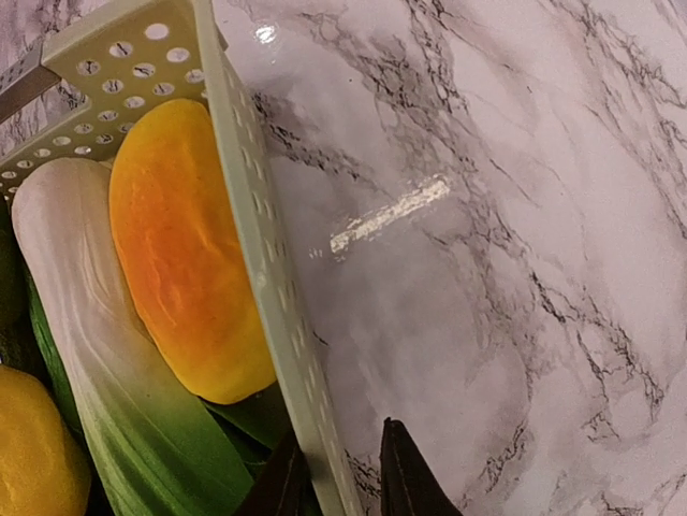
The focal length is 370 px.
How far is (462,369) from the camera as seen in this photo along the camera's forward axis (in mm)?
156

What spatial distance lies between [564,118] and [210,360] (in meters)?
0.19

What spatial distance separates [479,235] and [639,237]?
9.5cm

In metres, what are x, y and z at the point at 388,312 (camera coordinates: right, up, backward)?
(0.023, -0.025, -0.159)

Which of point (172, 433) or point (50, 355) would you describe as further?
point (50, 355)

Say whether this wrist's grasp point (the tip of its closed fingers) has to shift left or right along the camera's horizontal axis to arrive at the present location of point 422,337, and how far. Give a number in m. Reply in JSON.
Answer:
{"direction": "right", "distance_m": 0.037}

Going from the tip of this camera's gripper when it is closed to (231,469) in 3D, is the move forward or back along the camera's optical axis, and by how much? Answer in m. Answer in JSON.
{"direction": "forward", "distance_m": 0.020}

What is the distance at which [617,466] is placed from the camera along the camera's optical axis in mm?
147

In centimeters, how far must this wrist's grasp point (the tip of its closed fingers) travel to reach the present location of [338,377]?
6.7

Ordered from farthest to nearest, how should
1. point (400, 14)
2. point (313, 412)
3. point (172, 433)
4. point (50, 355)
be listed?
point (400, 14) > point (50, 355) > point (172, 433) > point (313, 412)

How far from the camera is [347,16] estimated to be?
6.35 inches

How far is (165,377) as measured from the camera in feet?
0.40

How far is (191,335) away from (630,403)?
21.9cm

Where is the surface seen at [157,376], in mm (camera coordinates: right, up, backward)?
(-65, -44, -120)

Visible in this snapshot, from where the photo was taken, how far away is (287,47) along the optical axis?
0.537 ft

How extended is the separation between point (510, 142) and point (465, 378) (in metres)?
0.11

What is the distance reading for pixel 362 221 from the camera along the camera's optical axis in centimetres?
16.0

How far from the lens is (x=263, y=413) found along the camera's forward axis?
5.53 inches

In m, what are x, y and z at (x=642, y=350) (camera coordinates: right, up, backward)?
(0.166, -0.051, -0.147)

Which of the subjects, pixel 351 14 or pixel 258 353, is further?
pixel 351 14

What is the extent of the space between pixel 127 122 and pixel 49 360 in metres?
0.12

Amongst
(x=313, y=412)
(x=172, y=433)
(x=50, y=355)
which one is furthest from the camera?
(x=50, y=355)

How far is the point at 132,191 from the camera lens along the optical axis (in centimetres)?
11.6

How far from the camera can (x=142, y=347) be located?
0.12m

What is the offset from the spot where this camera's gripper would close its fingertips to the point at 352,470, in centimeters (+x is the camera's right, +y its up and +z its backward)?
(0.7, -5.2, -6.6)

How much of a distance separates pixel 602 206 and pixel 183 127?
191mm

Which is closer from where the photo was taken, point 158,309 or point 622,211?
point 158,309
